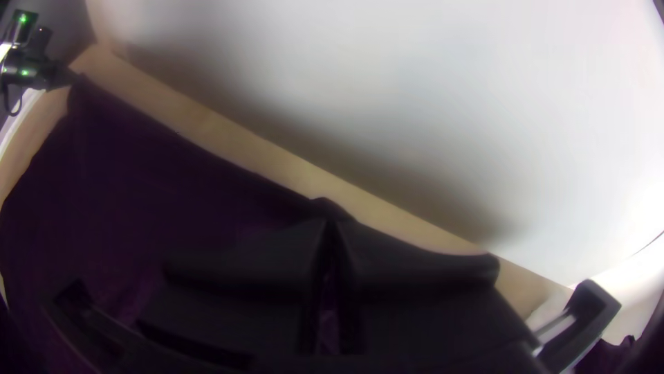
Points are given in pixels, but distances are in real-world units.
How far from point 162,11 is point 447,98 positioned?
51.0cm

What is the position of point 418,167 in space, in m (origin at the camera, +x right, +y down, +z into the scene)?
(0.122, 0.012, 0.326)

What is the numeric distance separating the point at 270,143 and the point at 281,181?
0.044 meters

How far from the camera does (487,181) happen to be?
0.282 m

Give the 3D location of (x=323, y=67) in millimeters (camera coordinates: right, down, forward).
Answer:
(-12, -112, 278)

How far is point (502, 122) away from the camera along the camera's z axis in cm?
21.5

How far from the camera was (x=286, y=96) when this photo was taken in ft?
1.116

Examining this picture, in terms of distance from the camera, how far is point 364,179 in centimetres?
39.7

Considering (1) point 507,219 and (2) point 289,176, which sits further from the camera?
(1) point 507,219

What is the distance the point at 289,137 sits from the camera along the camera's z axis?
0.403 meters

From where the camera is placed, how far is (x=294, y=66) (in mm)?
295

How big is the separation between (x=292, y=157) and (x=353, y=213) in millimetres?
78

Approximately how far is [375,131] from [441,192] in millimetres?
144

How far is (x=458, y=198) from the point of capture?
33.1cm

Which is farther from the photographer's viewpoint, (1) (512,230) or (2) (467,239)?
(2) (467,239)

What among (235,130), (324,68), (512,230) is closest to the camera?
(235,130)

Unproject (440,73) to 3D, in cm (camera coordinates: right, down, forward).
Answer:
(11.1, -8.8, 21.5)

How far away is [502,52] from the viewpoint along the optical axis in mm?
165

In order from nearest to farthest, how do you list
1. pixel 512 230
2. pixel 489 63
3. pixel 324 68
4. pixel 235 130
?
pixel 489 63 < pixel 235 130 < pixel 324 68 < pixel 512 230

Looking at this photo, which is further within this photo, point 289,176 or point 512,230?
point 512,230

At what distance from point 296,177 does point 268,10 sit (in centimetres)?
20.6

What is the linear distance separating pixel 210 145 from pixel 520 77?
32.1 cm

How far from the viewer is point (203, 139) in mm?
221
